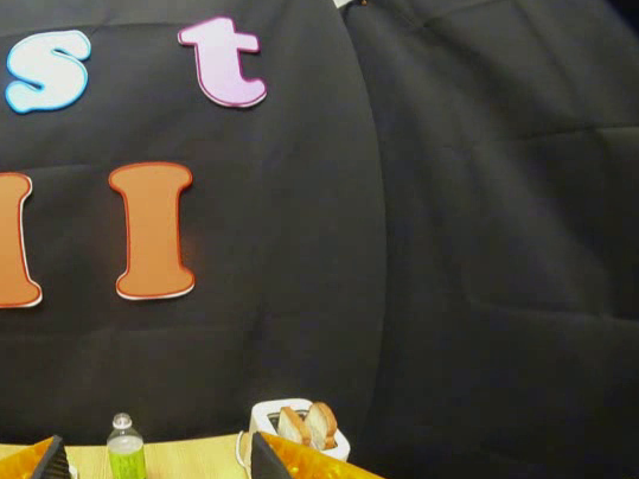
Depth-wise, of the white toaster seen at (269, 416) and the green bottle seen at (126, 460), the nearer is the green bottle.
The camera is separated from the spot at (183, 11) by 71.0 cm.
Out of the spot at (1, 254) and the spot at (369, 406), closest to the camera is the spot at (1, 254).
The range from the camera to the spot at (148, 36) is 67.1 cm.
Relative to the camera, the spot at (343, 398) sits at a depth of 90.4 cm.
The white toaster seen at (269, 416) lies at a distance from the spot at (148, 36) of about 89.6 cm.
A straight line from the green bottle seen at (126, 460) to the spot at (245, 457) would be 27.1 cm long.
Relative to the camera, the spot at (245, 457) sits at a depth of 62.8 cm.
